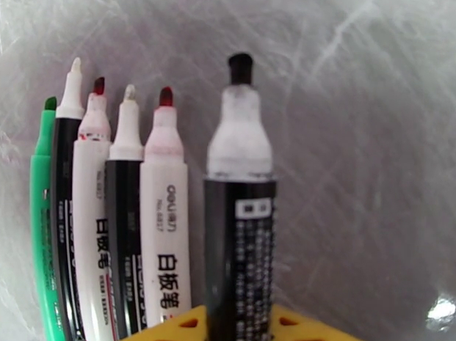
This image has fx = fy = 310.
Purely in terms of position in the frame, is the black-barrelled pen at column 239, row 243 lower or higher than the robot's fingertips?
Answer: higher
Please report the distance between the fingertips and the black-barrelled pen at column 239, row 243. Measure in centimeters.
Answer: 4.8
